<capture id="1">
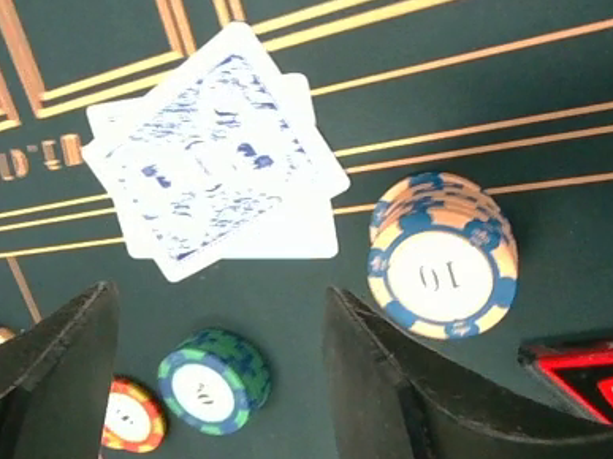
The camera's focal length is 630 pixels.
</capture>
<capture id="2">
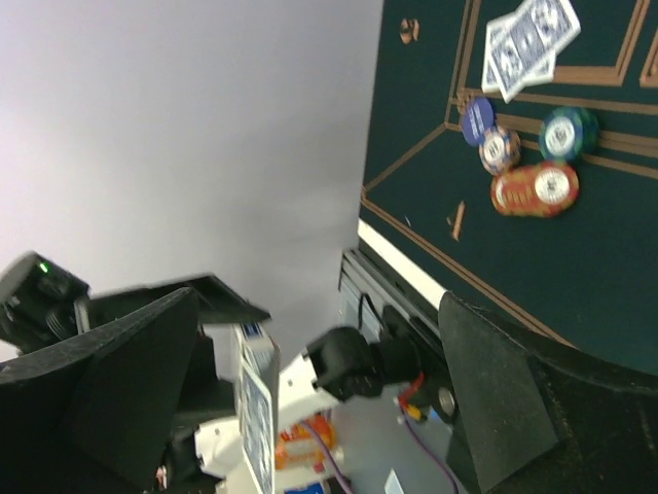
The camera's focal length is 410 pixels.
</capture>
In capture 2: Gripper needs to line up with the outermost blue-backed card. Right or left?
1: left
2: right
2
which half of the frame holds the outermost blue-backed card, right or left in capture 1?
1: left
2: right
1
